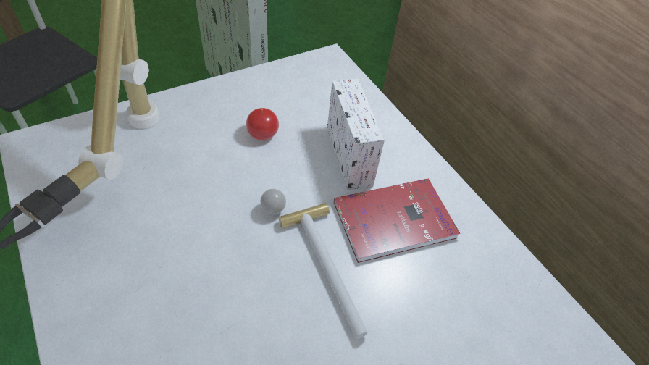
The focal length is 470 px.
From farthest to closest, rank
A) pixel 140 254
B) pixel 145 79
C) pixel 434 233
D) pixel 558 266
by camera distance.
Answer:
pixel 558 266
pixel 145 79
pixel 434 233
pixel 140 254

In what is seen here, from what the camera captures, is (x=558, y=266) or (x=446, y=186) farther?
(x=558, y=266)

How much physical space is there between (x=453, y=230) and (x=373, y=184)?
211 millimetres

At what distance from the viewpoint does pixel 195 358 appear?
83.1cm

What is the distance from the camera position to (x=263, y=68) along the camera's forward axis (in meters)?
1.364

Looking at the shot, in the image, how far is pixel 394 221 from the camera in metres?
1.028

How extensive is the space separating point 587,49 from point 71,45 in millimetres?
2082

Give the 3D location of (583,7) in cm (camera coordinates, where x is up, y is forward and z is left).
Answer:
(36.6, 98.1, -54.2)

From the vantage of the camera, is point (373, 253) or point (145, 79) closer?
point (373, 253)

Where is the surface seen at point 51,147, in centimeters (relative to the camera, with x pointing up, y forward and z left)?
(8.4, 111.6, 65.2)

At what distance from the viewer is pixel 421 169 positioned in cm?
115.7

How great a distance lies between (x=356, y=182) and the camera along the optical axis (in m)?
1.080

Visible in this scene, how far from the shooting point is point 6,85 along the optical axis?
193.5 cm

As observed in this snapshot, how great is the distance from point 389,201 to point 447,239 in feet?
0.499

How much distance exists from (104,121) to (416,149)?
72.8 centimetres

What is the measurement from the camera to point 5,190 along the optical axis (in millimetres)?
2158

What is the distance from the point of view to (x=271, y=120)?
113.5cm
